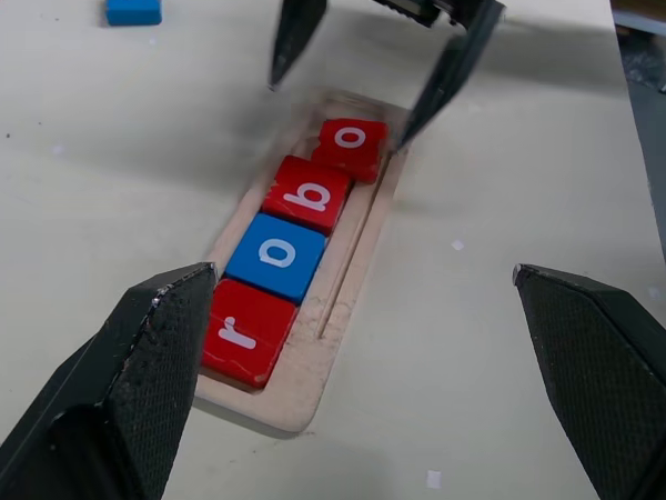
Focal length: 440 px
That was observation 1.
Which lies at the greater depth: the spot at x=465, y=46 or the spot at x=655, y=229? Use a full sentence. Between the spot at x=655, y=229 and the spot at x=465, y=46, the one that lies farther from the camera is the spot at x=655, y=229.
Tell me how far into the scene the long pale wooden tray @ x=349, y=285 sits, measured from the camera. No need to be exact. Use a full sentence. The depth of the long pale wooden tray @ x=349, y=285 is 17 centimetres.
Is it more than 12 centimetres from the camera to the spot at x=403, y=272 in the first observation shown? Yes.
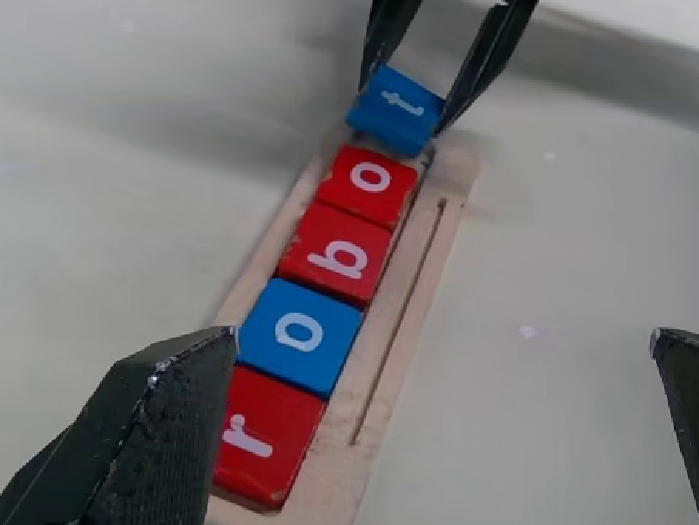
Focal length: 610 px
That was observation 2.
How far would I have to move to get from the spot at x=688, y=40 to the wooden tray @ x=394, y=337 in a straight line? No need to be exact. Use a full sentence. The direct distance between the spot at x=688, y=40 and the wooden tray @ x=394, y=337 works out to 28 centimetres.
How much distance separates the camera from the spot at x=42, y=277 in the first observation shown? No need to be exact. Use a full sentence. The estimated depth of the spot at x=42, y=277 in the first observation shown from the camera is 16 centimetres.
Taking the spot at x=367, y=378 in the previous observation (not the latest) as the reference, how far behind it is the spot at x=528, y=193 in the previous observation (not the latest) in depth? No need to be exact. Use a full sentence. The depth of the spot at x=528, y=193 in the previous observation (not the latest) exceeds that of the spot at x=367, y=378 in the previous observation (not the latest) by 6 centimetres.
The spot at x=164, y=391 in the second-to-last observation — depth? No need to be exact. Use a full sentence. The camera sees the spot at x=164, y=391 in the second-to-last observation at a depth of 7 centimetres.
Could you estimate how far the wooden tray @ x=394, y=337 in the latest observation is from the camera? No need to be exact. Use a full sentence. The range from the camera to the wooden tray @ x=394, y=337 in the latest observation is 20 centimetres.
